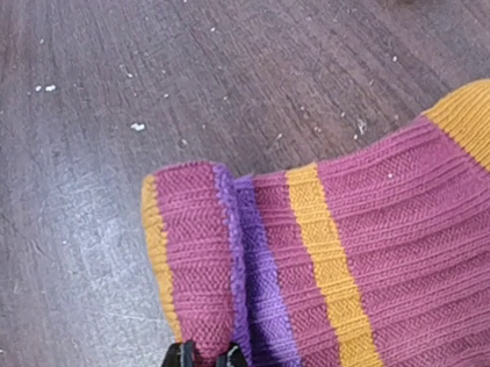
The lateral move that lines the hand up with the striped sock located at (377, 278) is 4cm right.
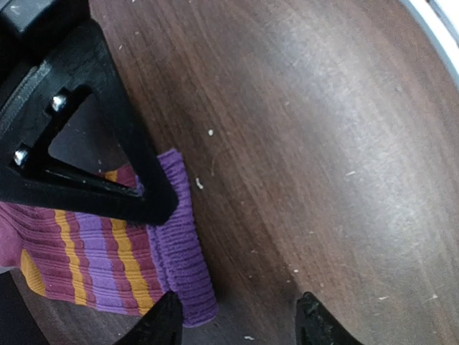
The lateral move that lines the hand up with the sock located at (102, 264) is 8cm left.
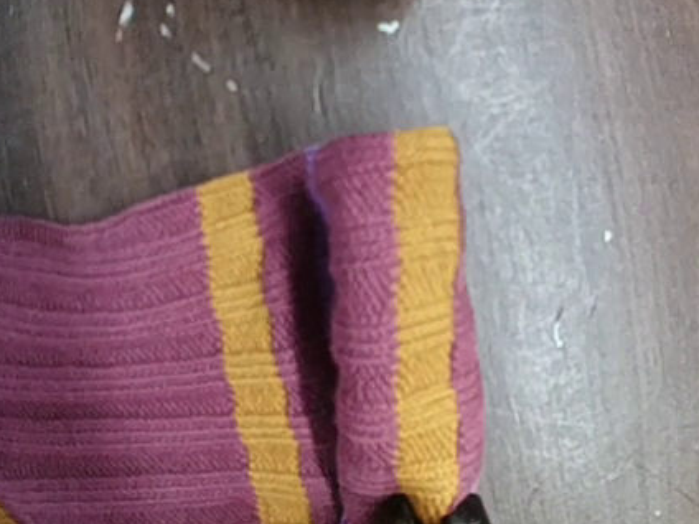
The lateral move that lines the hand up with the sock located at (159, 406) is 5cm left.
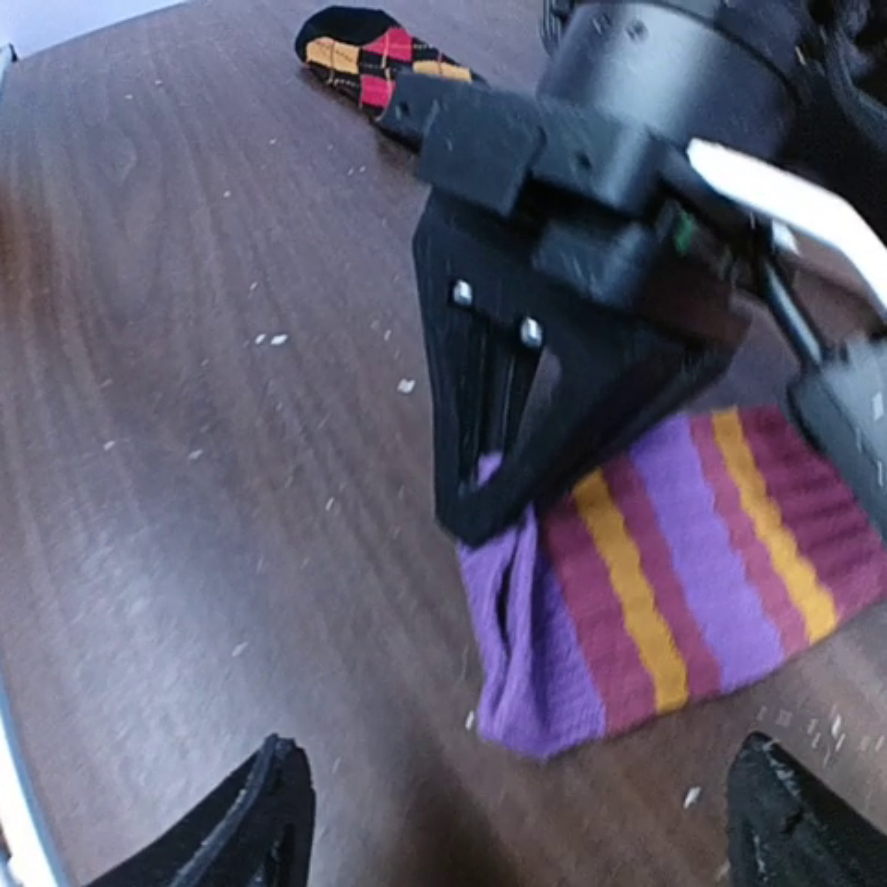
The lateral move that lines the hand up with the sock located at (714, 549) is 6cm right.
